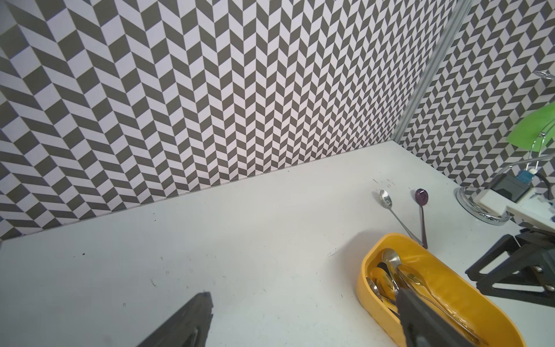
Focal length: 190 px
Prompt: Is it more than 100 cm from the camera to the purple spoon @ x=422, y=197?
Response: no

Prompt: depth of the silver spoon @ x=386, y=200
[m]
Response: 0.557

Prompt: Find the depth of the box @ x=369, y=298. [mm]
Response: 323

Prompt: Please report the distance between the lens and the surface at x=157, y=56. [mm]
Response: 312

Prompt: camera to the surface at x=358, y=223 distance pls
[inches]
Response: 19.4

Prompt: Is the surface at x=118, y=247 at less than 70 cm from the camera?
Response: yes

